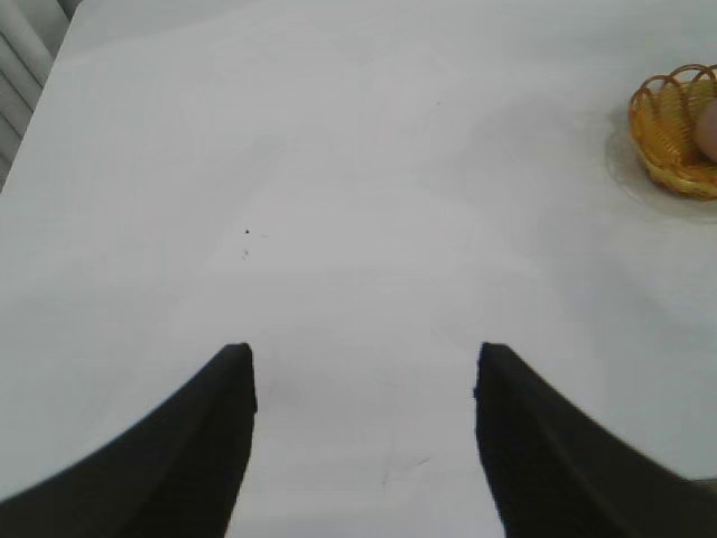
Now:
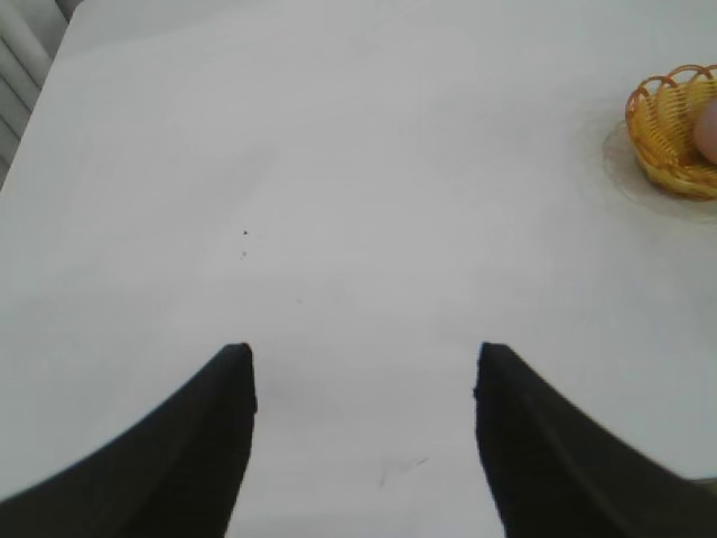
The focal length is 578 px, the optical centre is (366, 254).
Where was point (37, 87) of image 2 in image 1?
[39, 86]
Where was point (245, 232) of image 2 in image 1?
[247, 231]
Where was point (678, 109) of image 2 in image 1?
[680, 108]
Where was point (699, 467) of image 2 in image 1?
[701, 468]
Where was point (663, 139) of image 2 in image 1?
[666, 138]
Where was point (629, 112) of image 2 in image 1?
[631, 112]
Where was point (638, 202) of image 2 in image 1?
[640, 201]
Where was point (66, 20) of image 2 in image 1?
[68, 19]
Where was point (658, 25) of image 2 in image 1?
[661, 23]
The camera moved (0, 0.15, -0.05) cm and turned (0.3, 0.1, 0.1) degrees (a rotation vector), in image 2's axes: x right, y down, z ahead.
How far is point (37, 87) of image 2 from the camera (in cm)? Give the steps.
Match in image 1: (39, 86)
Lens distortion: small
Corrected for the turn = (39, 86) rotated by (-0.3, -0.1, -0.1) degrees = (38, 90)
Parallax in y = 90 − 87 = 3 px, too small to triangulate
Depth ≈ 66.1 cm
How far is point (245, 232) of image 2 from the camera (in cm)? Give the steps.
Match in image 1: (247, 231)
Lens distortion: small
Corrected for the turn = (247, 231) rotated by (-0.3, -0.1, -0.1) degrees = (246, 234)
Parallax in y = 234 − 232 = 2 px, too small to triangulate
Depth ≈ 43.7 cm
